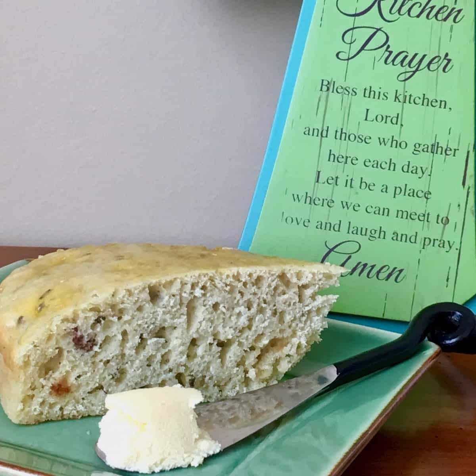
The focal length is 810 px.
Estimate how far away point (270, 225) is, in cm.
32.9
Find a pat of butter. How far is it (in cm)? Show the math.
Position in the image: (154, 430)
Edge pixels: (100, 430), (218, 443)
Size in pixels = √((218 - 100)² + (443 - 430)²) = 119 px
Actual size ≈ 3.5 cm
Depth = focal length · actual size / size in pixels = 810 · 3.5 / 119 = 23.8 cm
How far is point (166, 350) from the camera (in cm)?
27.2
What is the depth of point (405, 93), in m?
0.321
